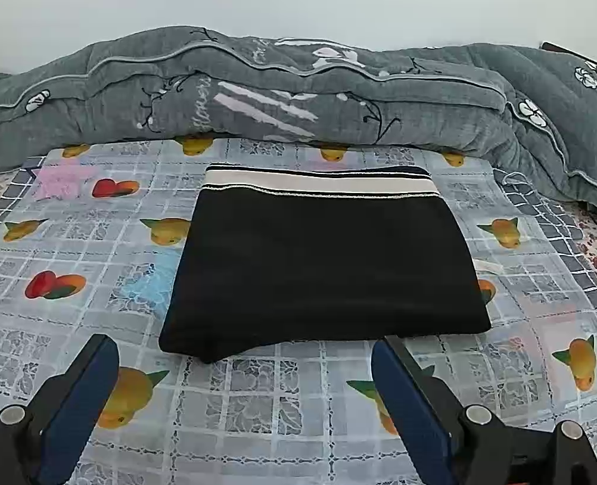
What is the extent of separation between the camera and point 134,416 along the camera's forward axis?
0.26m

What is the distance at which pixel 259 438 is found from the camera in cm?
25.9

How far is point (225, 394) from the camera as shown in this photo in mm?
287

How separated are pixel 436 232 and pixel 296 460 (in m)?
0.30

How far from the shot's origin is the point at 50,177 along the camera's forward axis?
542 millimetres

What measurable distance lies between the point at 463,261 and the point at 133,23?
35.29 inches

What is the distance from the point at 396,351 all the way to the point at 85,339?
317 millimetres

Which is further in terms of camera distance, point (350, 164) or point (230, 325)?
point (350, 164)

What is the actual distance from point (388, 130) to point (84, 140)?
58.7 centimetres

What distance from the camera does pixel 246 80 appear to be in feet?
1.96

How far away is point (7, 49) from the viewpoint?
2.318ft

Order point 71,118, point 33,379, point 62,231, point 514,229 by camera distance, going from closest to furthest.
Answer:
1. point 33,379
2. point 62,231
3. point 514,229
4. point 71,118

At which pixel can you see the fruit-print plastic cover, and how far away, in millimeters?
(251, 399), 284 millimeters

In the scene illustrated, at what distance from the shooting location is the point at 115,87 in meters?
0.61

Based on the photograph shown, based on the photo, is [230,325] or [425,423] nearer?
[425,423]

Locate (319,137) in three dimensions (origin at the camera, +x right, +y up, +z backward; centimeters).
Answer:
(4.0, 18.2, -62.5)

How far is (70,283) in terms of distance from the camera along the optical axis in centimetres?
36.3

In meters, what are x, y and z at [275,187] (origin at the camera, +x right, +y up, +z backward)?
(-0.029, 0.072, -0.476)
